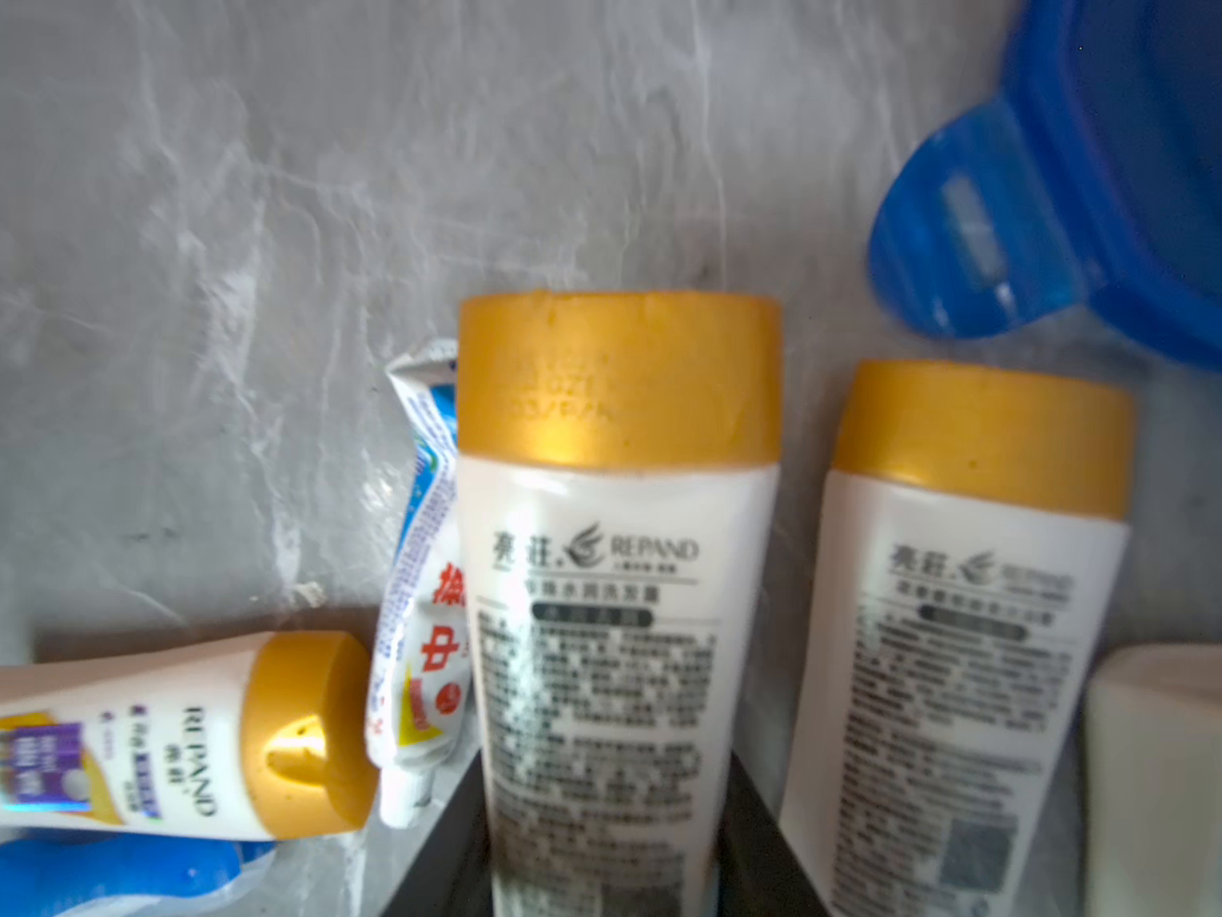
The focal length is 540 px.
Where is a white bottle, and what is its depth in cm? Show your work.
Location: (621, 581)
Edge pixels: (471, 625), (750, 627)
Size in the image = √((750 - 471)² + (627 - 625)²) = 279 px
Real size ≈ 3.5 cm
Distance = focal length · real size / size in the image = 540 · 3.5 / 279 = 6.8 cm
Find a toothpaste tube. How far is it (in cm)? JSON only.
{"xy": [420, 622], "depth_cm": 10.9}
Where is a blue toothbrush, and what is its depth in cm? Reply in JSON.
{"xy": [97, 888], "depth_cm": 14.2}
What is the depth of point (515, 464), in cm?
6.2
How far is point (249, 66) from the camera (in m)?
0.12
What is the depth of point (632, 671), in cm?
6.3
